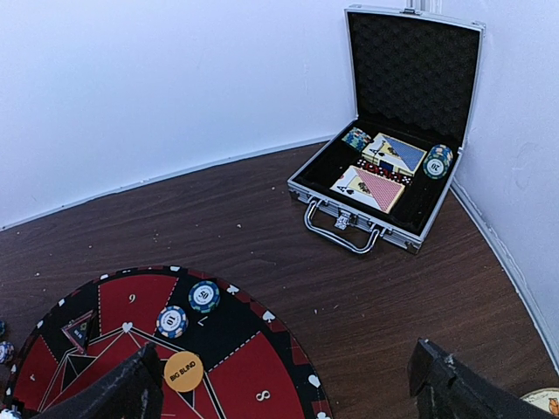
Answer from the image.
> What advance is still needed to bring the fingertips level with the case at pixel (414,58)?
14.4 in
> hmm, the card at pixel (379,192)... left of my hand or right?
right
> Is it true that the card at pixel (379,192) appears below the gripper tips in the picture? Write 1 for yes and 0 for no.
0
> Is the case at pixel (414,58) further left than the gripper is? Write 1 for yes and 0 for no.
0
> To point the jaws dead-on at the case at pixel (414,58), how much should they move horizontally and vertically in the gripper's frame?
7.5 in right and 5.5 in up
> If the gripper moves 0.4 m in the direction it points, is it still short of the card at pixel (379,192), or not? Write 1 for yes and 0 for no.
0
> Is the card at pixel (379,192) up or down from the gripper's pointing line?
down
